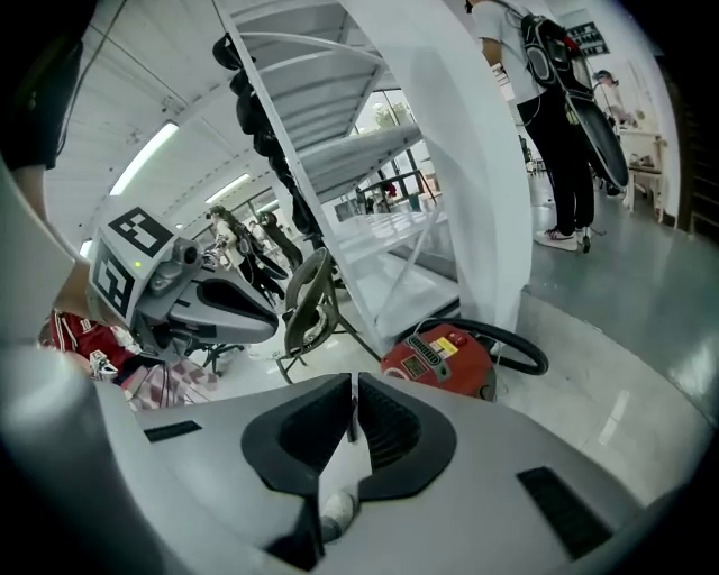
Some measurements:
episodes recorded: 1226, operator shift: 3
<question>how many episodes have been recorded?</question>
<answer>1226 episodes</answer>
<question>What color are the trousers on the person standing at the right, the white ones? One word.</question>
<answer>Black</answer>
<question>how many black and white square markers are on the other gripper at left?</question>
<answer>two</answer>
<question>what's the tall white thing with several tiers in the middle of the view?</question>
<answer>a shelving rack</answer>
<question>Is the separation between pixel (253, 153) and the camera under 600 cm? (yes/no)</question>
<answer>yes</answer>
